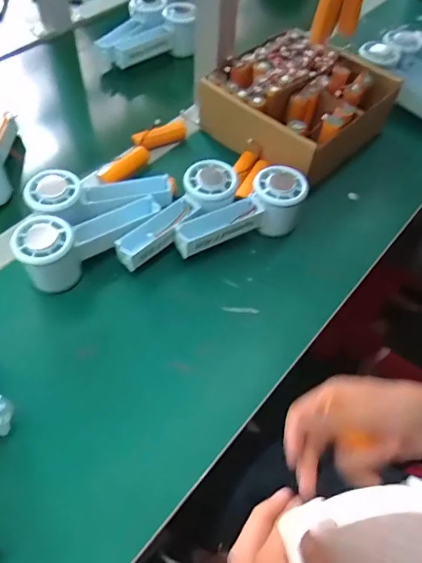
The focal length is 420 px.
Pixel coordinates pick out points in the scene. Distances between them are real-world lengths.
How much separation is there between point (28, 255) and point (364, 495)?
1.100 ft

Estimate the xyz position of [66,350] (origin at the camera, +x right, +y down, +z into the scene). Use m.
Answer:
(-0.144, 0.069, 0.418)

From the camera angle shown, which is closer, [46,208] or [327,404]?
[327,404]

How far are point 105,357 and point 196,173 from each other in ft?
0.720

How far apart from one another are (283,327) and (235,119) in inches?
10.53

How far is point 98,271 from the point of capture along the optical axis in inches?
17.85

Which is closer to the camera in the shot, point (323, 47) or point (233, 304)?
point (233, 304)

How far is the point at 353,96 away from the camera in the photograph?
0.537 meters

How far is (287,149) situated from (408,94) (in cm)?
22.3

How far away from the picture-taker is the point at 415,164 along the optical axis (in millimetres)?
630

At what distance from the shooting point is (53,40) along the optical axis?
76.6 centimetres

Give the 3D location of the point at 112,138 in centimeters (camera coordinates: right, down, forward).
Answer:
(-23.0, -33.2, 100.2)

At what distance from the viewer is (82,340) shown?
0.424 metres

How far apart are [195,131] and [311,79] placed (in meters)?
0.163

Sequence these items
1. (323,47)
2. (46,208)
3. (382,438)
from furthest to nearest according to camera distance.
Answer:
(323,47)
(46,208)
(382,438)

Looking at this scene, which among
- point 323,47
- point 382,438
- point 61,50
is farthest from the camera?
point 61,50

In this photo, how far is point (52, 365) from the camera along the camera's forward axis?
0.412 m

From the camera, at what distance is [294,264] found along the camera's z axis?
0.472 meters

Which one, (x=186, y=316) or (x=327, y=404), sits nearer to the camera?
(x=327, y=404)

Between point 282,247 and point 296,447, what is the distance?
0.227 m

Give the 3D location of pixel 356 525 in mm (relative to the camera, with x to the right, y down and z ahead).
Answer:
(80, 134, 230)

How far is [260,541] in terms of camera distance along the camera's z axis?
23.6cm

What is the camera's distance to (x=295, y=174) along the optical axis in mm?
472
